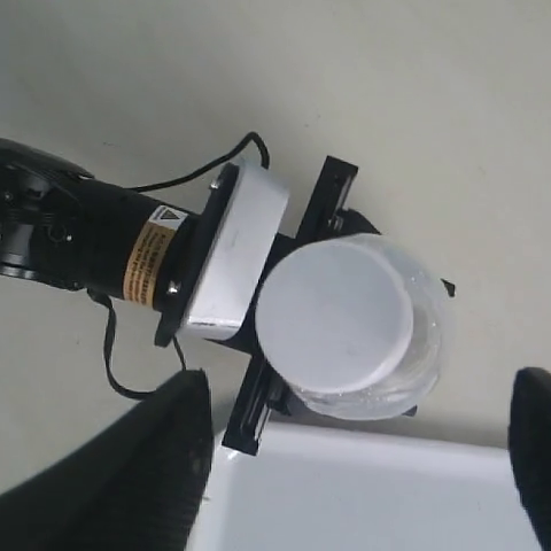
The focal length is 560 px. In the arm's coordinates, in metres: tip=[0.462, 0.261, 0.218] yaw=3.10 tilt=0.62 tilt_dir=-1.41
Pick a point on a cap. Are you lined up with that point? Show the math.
Cap: at (334, 318)
Where the gripper would land if lowered vertically: (385, 407)
Gap right in the picture ~ -0.009 m
Gap up in the picture ~ 0.023 m
Picture right, in the arm's axes = (cos(yaw), sin(yaw)) = (cos(3.10), sin(3.10)) = (-0.999, 0.042)
Picture up, in the arm's axes = (-sin(yaw), cos(yaw)) = (-0.042, -0.999)
Move = gap right * picture right + gap up * picture up = -0.009 * (-0.999, 0.042) + 0.023 * (-0.042, -0.999) = (0.008, -0.023) m
Target = tip + move = (0.462, 0.261) + (0.008, -0.023) = (0.470, 0.238) m
Distance to move = sqrt(0.008**2 + (-0.023)**2) = 0.024 m
Lined up (within 0.02 m)? 0.024 >= 0.02, so no
